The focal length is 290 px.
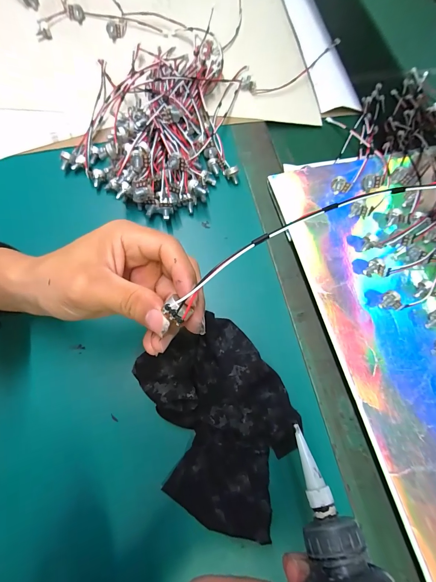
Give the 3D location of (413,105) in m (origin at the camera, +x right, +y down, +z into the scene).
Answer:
(0.294, -0.278, 0.432)

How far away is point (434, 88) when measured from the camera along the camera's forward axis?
444 millimetres

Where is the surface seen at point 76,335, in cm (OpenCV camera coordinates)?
(-16.6, 5.3, 33.9)

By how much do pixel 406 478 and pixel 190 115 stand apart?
448 mm

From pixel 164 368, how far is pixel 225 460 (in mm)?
98

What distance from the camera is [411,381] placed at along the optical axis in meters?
0.280

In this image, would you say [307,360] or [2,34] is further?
[2,34]

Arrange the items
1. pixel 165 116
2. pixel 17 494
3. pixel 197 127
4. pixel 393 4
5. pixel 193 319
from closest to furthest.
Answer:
pixel 193 319, pixel 17 494, pixel 165 116, pixel 197 127, pixel 393 4

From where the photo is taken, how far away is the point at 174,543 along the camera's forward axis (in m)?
0.251

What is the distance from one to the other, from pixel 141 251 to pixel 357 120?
415 millimetres

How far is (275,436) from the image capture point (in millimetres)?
263

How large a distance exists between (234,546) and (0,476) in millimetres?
228

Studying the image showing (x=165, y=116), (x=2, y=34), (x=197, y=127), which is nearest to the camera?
(x=165, y=116)

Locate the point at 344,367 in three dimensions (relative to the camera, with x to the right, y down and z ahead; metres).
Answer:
(0.124, 0.075, 0.281)

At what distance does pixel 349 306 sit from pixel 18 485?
0.371 metres

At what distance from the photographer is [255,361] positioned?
277mm

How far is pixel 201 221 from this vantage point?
34.3 centimetres

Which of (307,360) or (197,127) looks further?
(197,127)

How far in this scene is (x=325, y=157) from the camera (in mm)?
391

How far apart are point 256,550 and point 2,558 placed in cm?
21.0

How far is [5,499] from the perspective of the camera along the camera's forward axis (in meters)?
0.266

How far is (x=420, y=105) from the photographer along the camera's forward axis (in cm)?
43.3

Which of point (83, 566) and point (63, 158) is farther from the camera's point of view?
point (63, 158)
